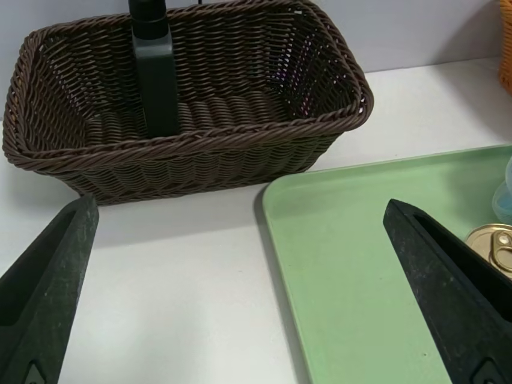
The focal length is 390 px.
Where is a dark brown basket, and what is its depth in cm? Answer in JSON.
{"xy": [271, 82], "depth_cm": 45.3}
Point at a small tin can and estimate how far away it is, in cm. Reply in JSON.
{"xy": [509, 247], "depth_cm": 29.0}
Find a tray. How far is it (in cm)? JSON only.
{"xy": [375, 367], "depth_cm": 27.9}
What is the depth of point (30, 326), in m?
0.074
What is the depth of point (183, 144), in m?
0.289
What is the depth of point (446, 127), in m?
0.427
